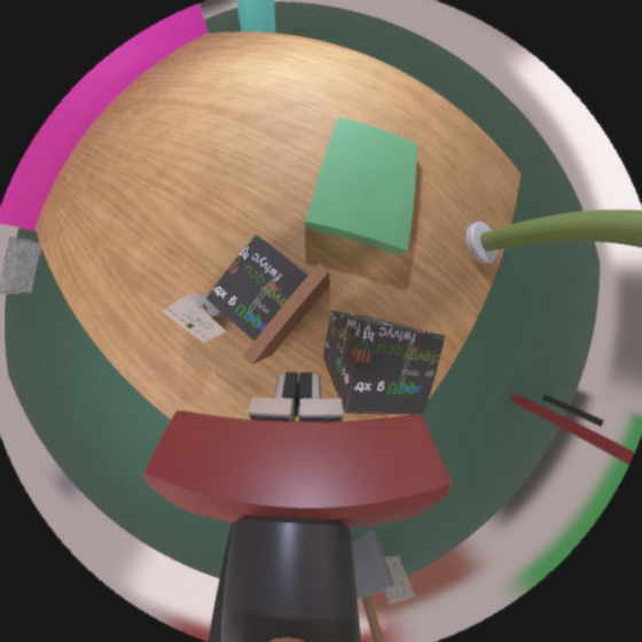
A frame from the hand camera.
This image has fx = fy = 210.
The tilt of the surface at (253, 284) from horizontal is 0°.
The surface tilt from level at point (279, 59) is 0°.
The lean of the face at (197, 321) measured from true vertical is 39°.
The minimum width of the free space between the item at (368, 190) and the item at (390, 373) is 11.2 cm.
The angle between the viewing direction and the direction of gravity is 8°.
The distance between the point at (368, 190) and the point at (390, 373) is 27.2 cm.
